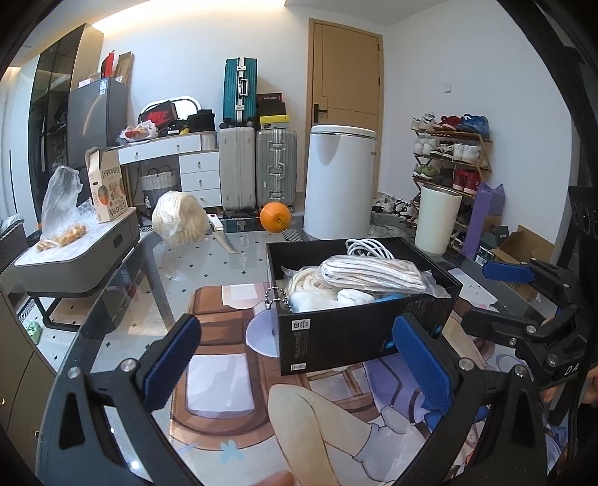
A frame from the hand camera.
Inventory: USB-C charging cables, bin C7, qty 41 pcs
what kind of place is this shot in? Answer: It's a lived-in room in a home, with a table in front and a door, suitcases and a shoe rack behind.
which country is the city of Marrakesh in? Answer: Marrakesh is in Morocco.
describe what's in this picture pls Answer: Blue-padded gripper jaws reach over a table with a cartoon-print mat and a black box of white cables, with an orange ball-like object behind it and a room with suitcases, a white bin and a shoe rack in the background.
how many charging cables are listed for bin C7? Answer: The entry lists 41 pcs.
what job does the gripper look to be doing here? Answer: It seems to be handling or packing items around an open box on the table, though the exact step isn't clear.
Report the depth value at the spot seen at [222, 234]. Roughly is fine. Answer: 46 centimeters or so.
